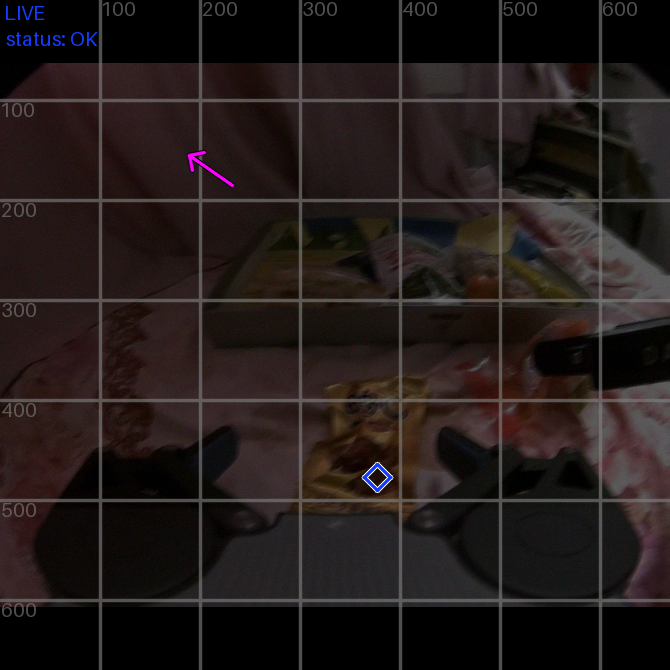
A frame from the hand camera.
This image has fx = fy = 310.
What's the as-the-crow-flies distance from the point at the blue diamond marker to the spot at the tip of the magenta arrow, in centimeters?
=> Roughly 41.9 cm in a straight line.
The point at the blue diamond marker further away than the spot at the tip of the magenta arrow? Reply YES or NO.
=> NO
